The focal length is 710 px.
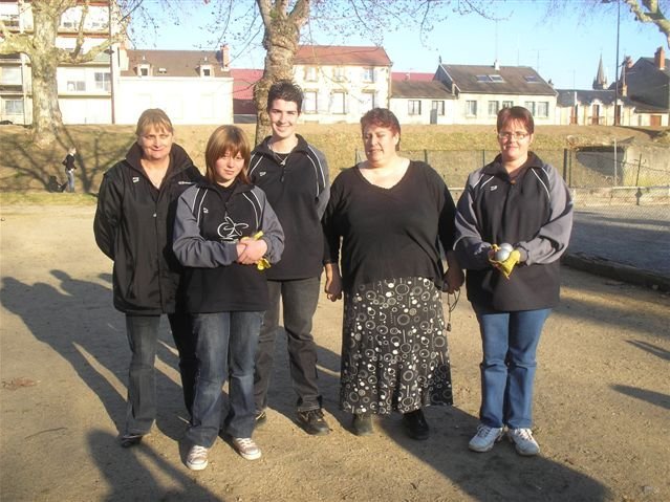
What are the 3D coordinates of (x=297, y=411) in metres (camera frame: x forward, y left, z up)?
(4.46, 0.24, -1.01)

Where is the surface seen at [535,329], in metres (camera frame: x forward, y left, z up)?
(3.90, -1.10, -0.43)

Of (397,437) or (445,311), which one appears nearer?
(397,437)

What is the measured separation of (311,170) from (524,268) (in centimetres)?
135

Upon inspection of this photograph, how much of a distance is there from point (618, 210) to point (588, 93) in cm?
6080

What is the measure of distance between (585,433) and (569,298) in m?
4.06

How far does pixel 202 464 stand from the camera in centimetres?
381

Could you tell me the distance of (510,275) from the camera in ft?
12.5

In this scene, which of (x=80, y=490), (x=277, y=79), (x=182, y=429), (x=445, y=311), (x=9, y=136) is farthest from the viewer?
(x=9, y=136)

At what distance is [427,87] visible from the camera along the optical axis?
2535 inches

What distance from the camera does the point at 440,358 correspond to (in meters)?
4.11

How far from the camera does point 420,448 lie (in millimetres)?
4067

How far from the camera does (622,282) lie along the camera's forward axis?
8768 mm

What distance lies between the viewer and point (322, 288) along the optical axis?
29.6 ft

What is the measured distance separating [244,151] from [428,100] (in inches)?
2401

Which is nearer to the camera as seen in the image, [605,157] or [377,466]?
[377,466]

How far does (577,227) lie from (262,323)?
38.9ft

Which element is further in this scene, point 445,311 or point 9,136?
point 9,136

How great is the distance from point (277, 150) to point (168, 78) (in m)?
52.5

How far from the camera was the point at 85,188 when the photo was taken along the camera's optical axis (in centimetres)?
2721

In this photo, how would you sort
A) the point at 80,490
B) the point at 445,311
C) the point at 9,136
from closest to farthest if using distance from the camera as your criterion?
the point at 80,490
the point at 445,311
the point at 9,136

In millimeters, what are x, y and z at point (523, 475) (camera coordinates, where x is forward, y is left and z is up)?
(3684, -983, -1169)

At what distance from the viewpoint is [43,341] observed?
21.6 ft
